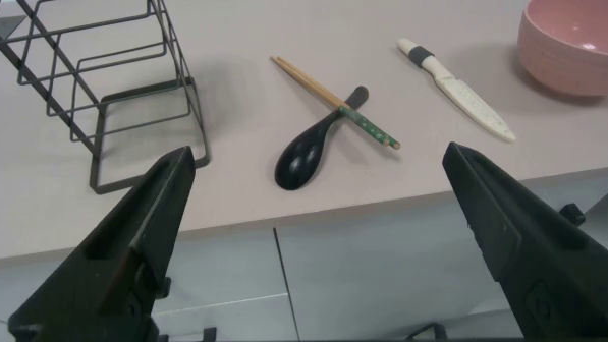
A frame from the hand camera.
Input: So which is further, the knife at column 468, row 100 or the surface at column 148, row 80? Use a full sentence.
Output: In terms of distance to the camera, between the knife at column 468, row 100 and the surface at column 148, row 80 the larger belongs to the surface at column 148, row 80.
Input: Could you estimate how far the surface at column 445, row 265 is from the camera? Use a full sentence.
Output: In this image, the depth of the surface at column 445, row 265 is roughly 0.499 m.
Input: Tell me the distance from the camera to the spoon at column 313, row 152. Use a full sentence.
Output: The camera is separated from the spoon at column 313, row 152 by 0.311 m.
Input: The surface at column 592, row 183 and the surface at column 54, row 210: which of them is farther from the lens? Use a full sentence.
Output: Of the surface at column 592, row 183 and the surface at column 54, row 210, the more distant from the viewpoint is the surface at column 592, row 183.
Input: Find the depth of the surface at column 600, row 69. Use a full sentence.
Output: Relative to the camera, the surface at column 600, row 69 sits at a depth of 0.324 m.
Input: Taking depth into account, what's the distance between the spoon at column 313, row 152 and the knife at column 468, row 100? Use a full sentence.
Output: The spoon at column 313, row 152 and the knife at column 468, row 100 are 0.201 m apart.
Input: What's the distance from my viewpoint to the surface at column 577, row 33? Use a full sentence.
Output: The camera sees the surface at column 577, row 33 at a depth of 0.415 m.
